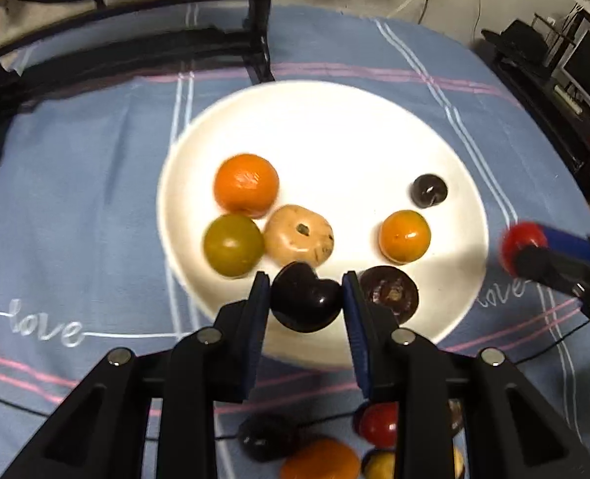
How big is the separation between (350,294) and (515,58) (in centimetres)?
116.3

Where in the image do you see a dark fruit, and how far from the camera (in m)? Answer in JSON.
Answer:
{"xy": [304, 303], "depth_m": 0.119}

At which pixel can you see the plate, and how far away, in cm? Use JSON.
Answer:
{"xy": [403, 125], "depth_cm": 26.7}

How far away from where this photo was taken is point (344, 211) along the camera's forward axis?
0.776 ft

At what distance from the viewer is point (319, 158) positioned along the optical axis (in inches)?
10.12

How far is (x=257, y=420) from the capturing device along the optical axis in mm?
152

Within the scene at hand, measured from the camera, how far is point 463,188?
0.239 metres

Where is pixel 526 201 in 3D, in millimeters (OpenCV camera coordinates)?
(263, -35, 269)

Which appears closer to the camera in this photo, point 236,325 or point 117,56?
point 236,325

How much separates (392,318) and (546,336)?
0.801ft

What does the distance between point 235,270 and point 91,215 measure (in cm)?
13.2

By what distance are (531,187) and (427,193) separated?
18.3 centimetres

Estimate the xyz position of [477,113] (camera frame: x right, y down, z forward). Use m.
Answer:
(0.244, -0.161, 0.323)

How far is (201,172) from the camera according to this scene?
22.0 centimetres

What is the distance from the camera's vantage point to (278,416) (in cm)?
16.0

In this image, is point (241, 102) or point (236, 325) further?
point (241, 102)

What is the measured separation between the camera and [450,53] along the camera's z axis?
39.5cm

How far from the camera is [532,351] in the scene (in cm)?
19.6

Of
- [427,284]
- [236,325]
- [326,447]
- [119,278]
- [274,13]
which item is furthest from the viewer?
[274,13]
